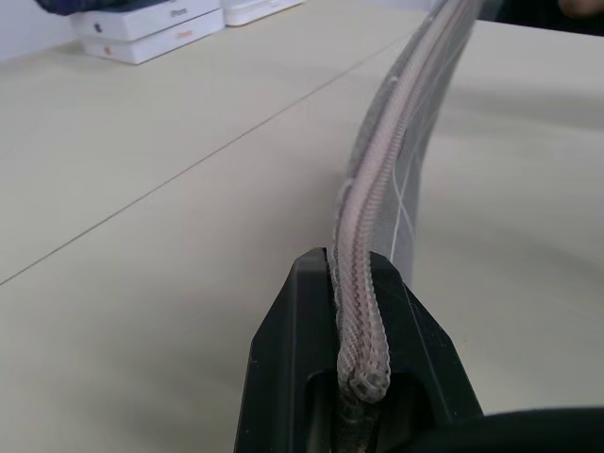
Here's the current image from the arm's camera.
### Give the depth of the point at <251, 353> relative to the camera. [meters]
0.061 m

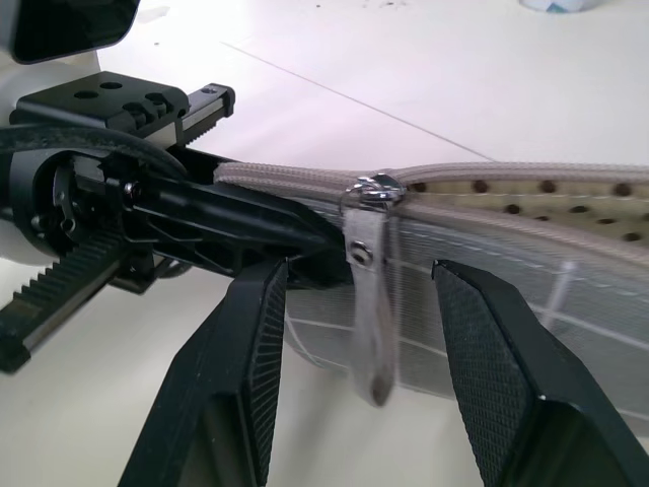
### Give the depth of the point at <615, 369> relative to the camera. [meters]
0.106 m

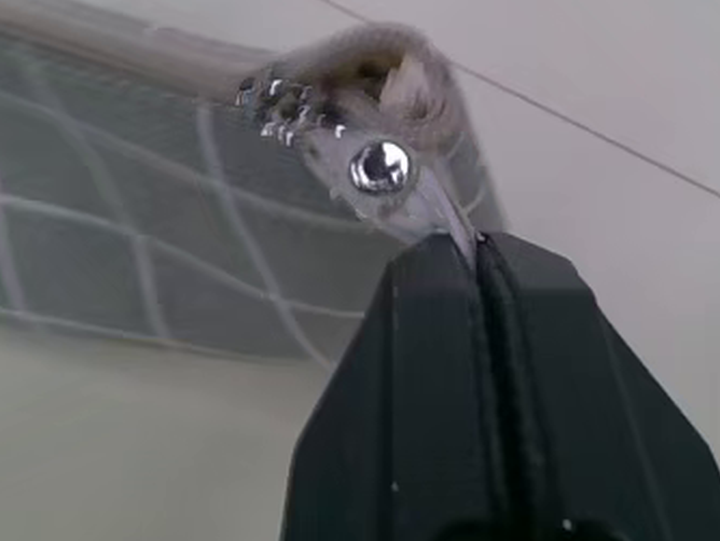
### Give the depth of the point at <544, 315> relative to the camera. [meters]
0.074 m

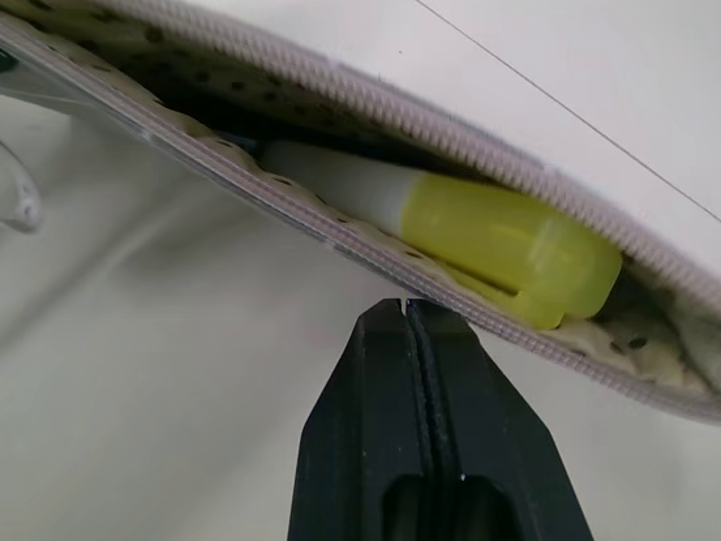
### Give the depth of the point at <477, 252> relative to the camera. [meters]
0.084 m

